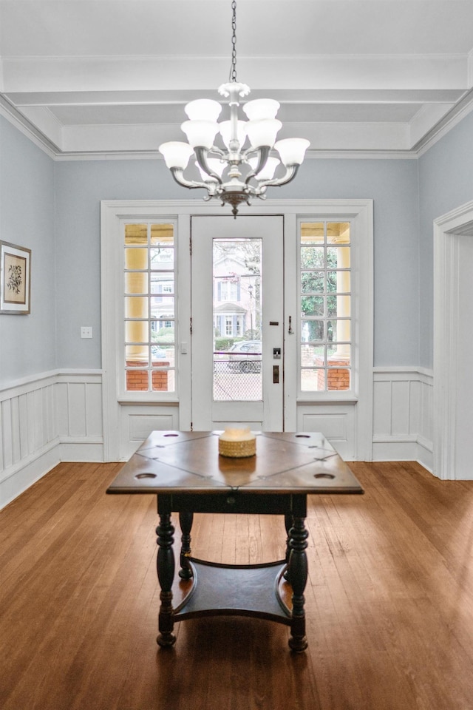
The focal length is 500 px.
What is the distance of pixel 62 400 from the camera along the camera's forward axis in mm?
4676

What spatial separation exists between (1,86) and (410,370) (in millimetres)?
3897

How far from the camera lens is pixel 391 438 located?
4.67 m

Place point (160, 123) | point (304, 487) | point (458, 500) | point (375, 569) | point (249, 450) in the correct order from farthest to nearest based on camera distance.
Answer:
1. point (160, 123)
2. point (458, 500)
3. point (375, 569)
4. point (249, 450)
5. point (304, 487)

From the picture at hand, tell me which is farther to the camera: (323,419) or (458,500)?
(323,419)

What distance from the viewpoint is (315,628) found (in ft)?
7.02

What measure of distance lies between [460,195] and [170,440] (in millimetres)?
2813

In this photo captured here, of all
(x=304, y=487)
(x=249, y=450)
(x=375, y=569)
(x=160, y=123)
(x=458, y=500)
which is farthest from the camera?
(x=160, y=123)

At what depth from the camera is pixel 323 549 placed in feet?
9.46

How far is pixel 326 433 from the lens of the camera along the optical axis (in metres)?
4.69

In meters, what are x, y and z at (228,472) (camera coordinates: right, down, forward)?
(-0.03, 0.47, 2.02)

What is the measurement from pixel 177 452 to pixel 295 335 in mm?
2534

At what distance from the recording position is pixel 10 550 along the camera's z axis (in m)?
2.89

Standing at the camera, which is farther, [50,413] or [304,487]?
[50,413]

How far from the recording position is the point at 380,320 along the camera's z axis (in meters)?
4.61

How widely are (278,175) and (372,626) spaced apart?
3.78 meters

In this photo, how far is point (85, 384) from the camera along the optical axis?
15.3 ft

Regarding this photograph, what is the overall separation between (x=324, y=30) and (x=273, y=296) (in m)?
2.13

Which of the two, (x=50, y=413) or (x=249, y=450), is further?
(x=50, y=413)

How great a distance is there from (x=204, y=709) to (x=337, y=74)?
11.6 ft

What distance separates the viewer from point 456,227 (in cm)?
379

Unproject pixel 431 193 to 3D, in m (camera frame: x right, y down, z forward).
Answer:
(1.65, -1.37, 4.27)

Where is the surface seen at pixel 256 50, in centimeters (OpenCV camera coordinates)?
(13, -195, 323)
